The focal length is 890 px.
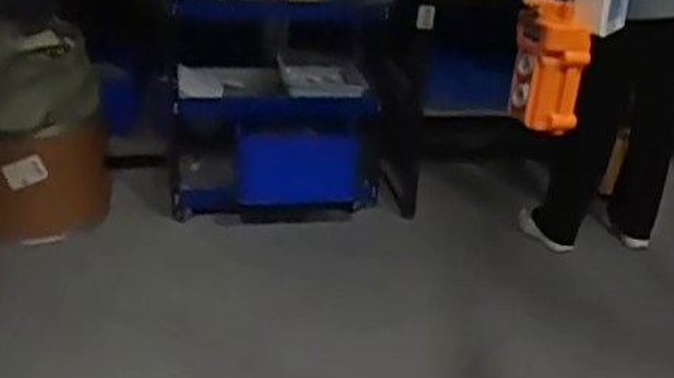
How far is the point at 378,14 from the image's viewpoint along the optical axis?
241.3 cm

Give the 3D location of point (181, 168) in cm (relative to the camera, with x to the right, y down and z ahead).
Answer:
(-46.8, -6.1, 272.7)

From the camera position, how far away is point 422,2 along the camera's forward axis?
7.643ft

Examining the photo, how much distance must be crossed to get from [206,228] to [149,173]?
0.322m

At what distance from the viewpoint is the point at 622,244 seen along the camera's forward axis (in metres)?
2.473

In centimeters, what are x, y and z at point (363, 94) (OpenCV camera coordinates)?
(7.0, -25.6, 240.8)

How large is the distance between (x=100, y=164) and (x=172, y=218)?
0.250 metres

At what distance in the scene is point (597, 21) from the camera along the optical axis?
2.442 feet

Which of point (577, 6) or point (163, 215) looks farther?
point (163, 215)

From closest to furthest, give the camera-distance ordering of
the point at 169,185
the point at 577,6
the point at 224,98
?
the point at 577,6 < the point at 224,98 < the point at 169,185

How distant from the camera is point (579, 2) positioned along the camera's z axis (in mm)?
726

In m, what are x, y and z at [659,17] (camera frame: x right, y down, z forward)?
(0.785, -0.419, 2.123)

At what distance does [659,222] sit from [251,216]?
1.194 m

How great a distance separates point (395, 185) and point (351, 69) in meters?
0.385

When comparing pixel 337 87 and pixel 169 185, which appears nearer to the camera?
pixel 337 87

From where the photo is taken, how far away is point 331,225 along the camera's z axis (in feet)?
8.640

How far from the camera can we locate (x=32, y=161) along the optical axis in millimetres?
2337

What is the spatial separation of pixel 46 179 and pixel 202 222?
445mm

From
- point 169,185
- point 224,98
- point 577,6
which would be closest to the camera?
point 577,6

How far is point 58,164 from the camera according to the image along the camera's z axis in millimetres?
2384

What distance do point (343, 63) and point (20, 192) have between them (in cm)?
92.5

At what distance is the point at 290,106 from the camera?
243.0cm
